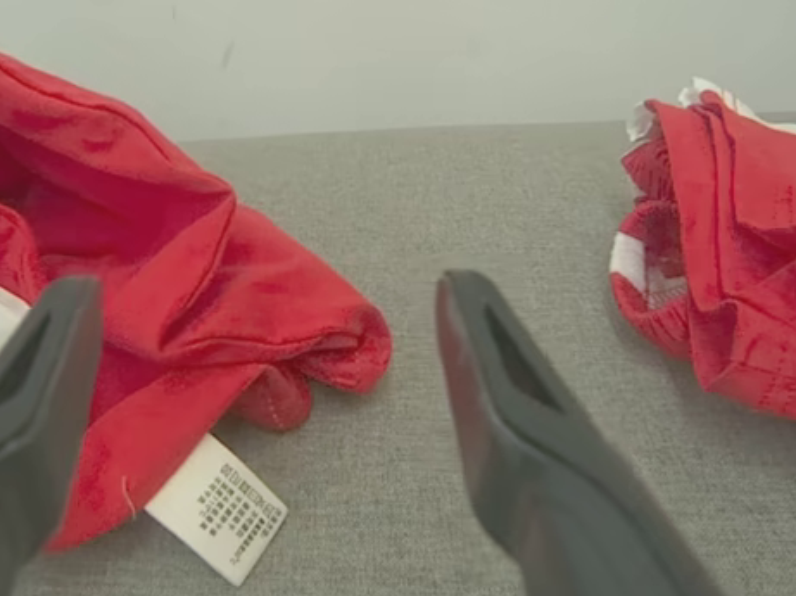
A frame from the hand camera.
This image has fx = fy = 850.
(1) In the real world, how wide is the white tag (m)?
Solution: 0.03 m
